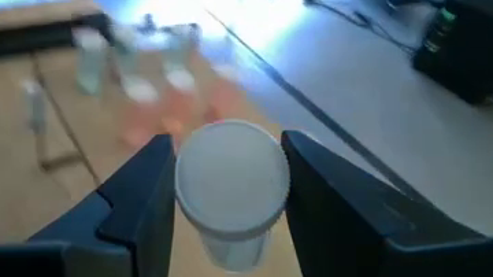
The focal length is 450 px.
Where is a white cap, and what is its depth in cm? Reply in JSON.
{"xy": [230, 167], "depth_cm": 9.5}
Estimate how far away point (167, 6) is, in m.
2.95
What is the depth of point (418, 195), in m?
1.87
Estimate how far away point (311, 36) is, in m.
2.92
